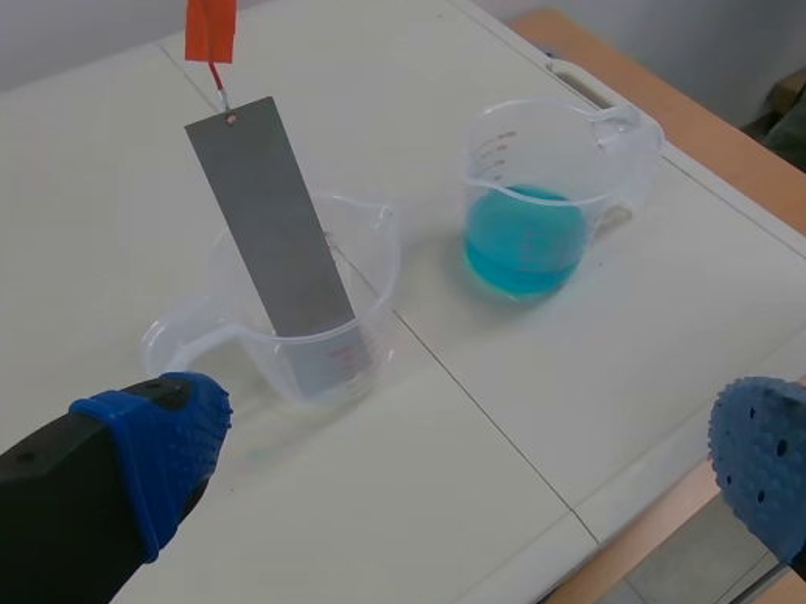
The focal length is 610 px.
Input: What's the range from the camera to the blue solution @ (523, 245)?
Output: 35.1 cm
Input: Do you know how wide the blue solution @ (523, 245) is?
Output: 7.2 cm
